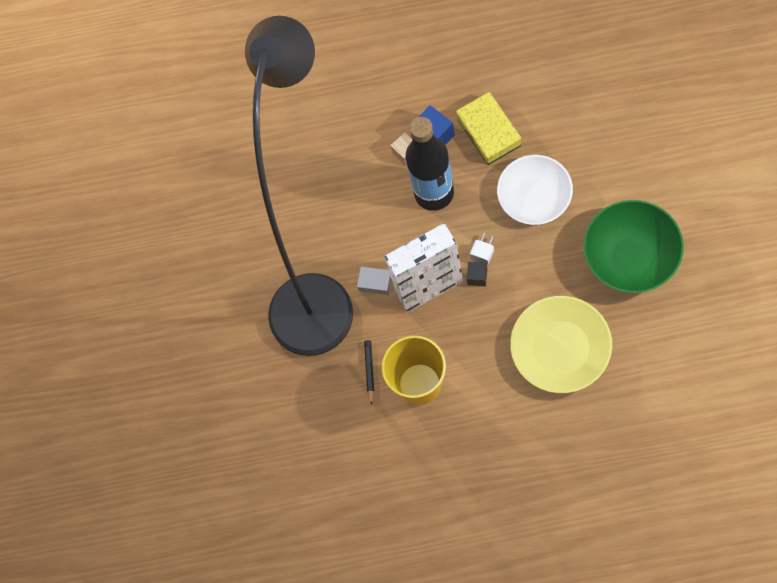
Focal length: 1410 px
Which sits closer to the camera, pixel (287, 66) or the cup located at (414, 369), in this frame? pixel (287, 66)
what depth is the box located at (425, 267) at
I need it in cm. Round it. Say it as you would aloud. one hundred ninety-two centimetres
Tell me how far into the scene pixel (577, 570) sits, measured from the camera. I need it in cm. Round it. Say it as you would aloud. one hundred ninety-one centimetres
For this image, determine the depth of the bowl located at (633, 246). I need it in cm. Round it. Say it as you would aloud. two hundred four centimetres
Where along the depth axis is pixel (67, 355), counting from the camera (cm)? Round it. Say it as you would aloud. two hundred nine centimetres
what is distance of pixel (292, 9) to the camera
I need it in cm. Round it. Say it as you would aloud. two hundred twenty-three centimetres
